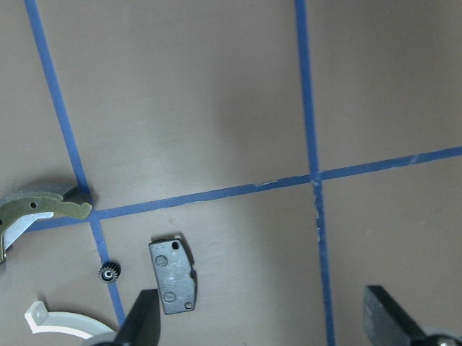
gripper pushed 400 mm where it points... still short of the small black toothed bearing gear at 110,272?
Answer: No.
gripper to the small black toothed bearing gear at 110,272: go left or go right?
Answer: Left.
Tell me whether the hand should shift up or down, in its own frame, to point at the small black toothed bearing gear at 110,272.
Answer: Down.
